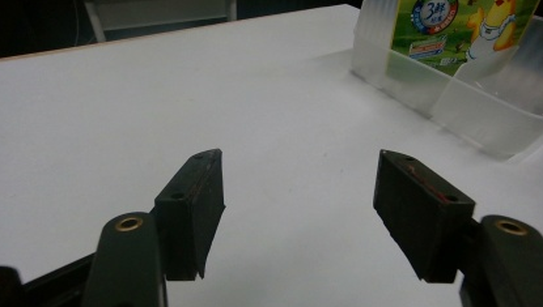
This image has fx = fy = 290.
Input: Please tell me the depth of the spot at (97,15) as seen from the camera. (in millimeters)
Output: ~1362 mm
Input: Please tell me the depth of the spot at (373,133) as seen from the camera. (in millimeters)
Output: ~285 mm
Input: Please tell me the depth of the spot at (490,114) as seen from the camera. (in millimeters)
Output: ~254 mm
Input: Please tell me the depth of the spot at (474,178) as seen from the camera. (in millimeters)
Output: ~249 mm
Input: Please tell me the depth of the spot at (26,238) as seen from the camera. (in millimeters)
Output: ~180 mm
Input: Please tell me the depth of the spot at (381,59) as seen from the camera. (in millimeters)
Output: ~323 mm
Input: The spot at (134,33) is how far from the camera in millimeters?
Output: ~1520 mm
